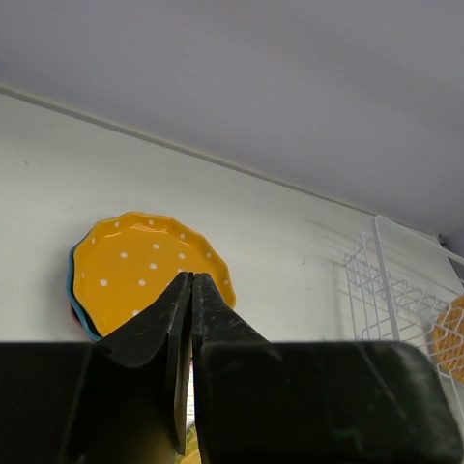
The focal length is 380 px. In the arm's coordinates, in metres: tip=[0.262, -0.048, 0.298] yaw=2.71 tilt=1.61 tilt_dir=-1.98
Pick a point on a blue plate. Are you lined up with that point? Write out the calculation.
Blue plate: at (79, 314)
Going straight down, the gripper lands at: (75, 443)
Error right in the picture ≈ -0.026 m
Error up in the picture ≈ 0.107 m
Picture right, in the arm's axes = (cos(yaw), sin(yaw)) = (cos(2.71), sin(2.71)) = (-0.908, 0.418)
Picture up, in the arm's axes = (-sin(yaw), cos(yaw)) = (-0.418, -0.908)
Move = error right × picture right + error up × picture up = -0.026 × (-0.908, 0.418) + 0.107 × (-0.418, -0.908) = (-0.021, -0.108) m
New position = tip + move = (0.262, -0.048) + (-0.021, -0.108) = (0.241, -0.156) m
Length of the move = √((-0.021)² + (-0.108)²) = 0.110 m
Lined up (within 0.02 m)? 0.110 ≥ 0.02, so no
